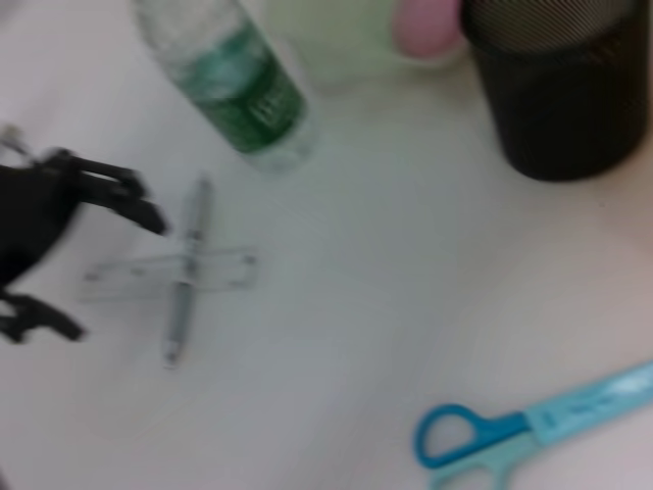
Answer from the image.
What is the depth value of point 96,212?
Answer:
20 inches
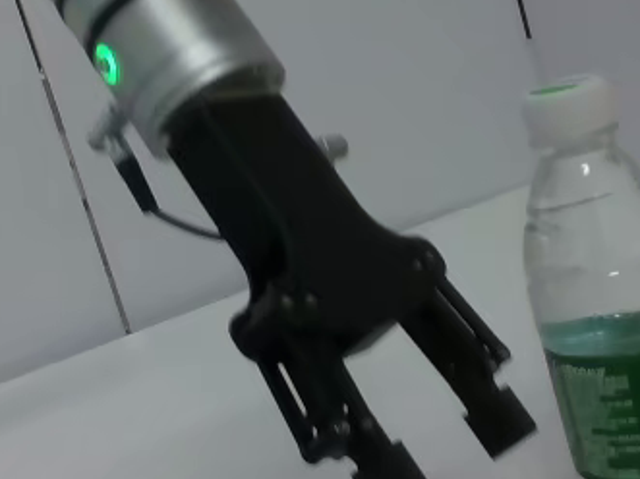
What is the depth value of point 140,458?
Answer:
27 inches
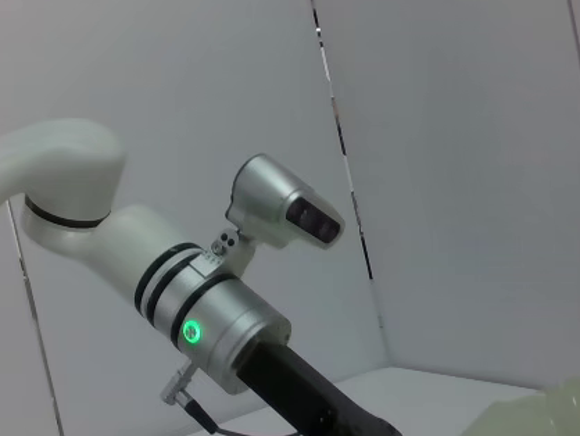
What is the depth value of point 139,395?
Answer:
37 inches
